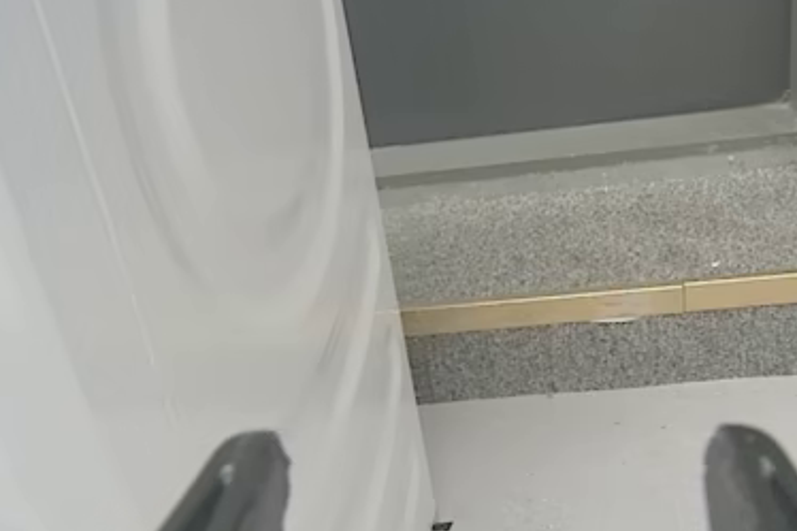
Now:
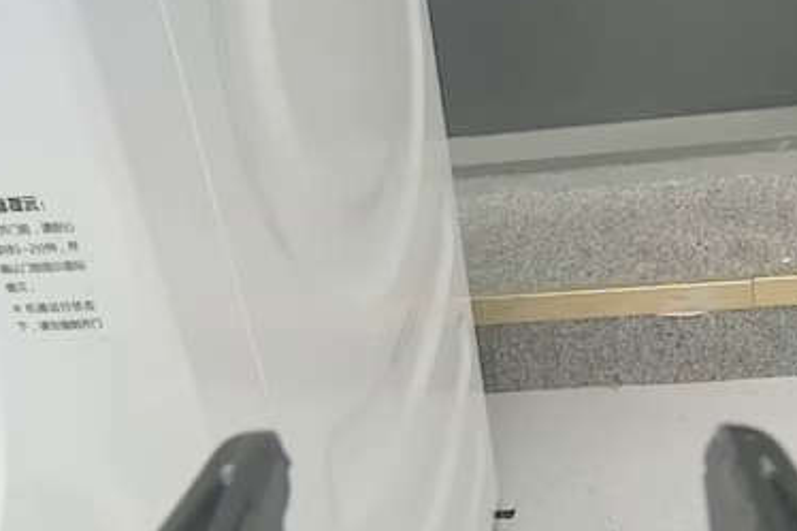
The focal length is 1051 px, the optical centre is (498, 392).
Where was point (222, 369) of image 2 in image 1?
[126, 397]
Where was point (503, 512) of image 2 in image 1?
[440, 525]
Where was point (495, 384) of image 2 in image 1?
[429, 395]
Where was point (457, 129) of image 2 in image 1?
[380, 140]
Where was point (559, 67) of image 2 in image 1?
[487, 74]
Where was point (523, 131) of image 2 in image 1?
[450, 139]
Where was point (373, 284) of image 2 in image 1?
[292, 304]
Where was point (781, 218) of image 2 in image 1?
[710, 222]
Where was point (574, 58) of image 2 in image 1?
[502, 66]
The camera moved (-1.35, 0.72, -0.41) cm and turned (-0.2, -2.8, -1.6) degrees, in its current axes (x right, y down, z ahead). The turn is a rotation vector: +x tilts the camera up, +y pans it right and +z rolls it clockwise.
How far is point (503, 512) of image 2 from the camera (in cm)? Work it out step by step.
Same point in image 1: (440, 525)
Lens distortion: small
Corrected for the turn = (440, 525) rotated by (0.2, 2.8, 1.6) degrees = (488, 520)
Parallax in x = 488 - 503 = -15 px
Pixels from centre = 488 - 498 = -10 px
Depth = (focal length * move right - pixels from centre * move ahead) / parallax = (1051 * (-1.35) - (-10) * (-0.41)) / (-15) = (-1418.85 - 4.1) / (-15) = -1422.95 / (-15) = 94.9 cm
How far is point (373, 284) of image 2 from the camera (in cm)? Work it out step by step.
Same point in image 1: (292, 304)
Lens distortion: small
Corrected for the turn = (292, 304) rotated by (0.2, 2.8, 1.6) degrees = (347, 296)
Parallax in x = 347 - 373 = -26 px
Pixels from centre = 347 - 498 = -151 px
Depth = (focal length * move right - pixels from centre * move ahead) / parallax = (1051 * (-1.35) - (-151) * (-0.41)) / (-26) = (-1418.85 - 61.91) / (-26) = -1480.76 / (-26) = 57.0 cm
